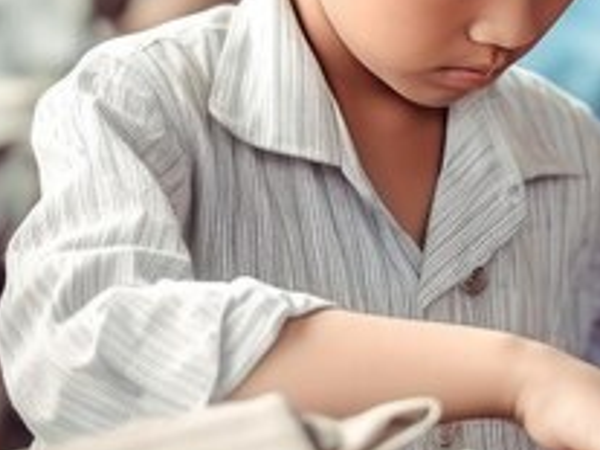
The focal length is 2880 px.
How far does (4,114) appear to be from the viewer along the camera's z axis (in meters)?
3.85

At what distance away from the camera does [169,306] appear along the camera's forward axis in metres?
1.66

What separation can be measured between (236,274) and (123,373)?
286 mm

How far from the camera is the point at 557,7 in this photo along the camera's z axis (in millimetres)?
1835

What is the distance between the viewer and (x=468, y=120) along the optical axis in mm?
2035

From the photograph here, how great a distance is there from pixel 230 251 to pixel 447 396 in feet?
1.09

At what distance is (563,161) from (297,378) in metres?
0.50

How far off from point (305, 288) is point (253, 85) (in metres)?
0.14

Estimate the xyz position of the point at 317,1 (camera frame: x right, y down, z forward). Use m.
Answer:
(0.01, -0.15, 1.98)

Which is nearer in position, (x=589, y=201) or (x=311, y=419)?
(x=311, y=419)

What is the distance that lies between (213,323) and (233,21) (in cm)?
39

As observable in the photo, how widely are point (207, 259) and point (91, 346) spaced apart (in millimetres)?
277

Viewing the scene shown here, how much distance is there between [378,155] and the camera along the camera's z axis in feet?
6.55

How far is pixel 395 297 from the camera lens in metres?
1.97

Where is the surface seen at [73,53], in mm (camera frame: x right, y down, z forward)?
(-296, -225, 3812)

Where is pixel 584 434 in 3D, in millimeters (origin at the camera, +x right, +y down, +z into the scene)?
(156, 115, 1585)

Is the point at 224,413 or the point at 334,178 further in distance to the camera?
the point at 334,178

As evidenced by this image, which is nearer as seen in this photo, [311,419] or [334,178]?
[311,419]

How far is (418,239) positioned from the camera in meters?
2.00

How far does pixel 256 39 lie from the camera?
1.96 metres

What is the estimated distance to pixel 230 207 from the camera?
1.94m
